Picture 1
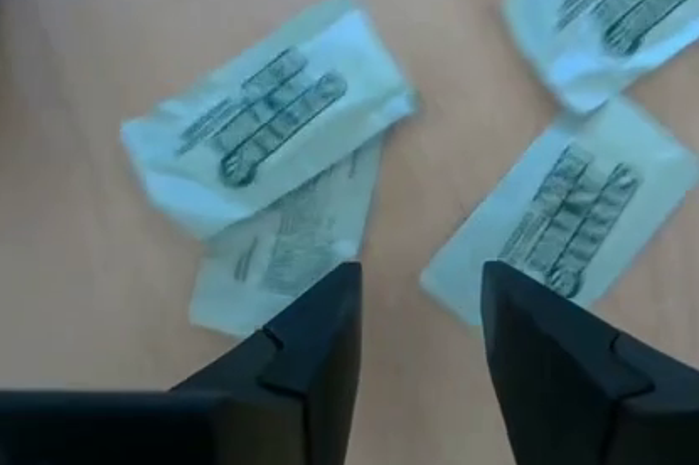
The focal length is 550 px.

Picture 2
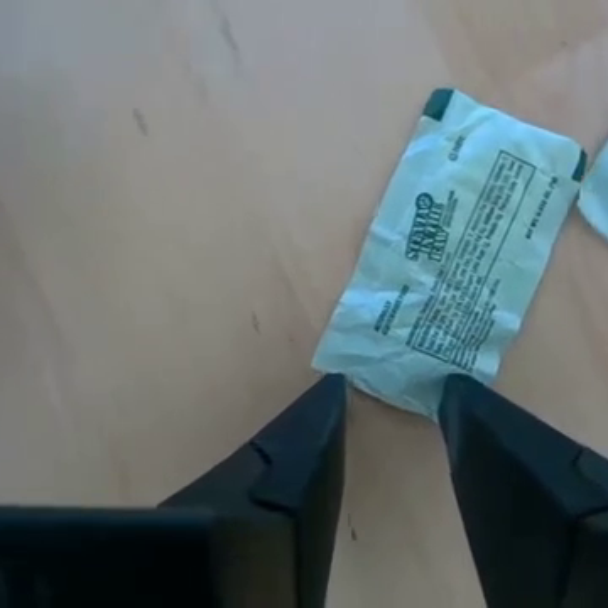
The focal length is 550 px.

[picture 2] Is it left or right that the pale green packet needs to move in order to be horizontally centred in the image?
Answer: Left.
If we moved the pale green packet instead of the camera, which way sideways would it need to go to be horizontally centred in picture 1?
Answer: Right.
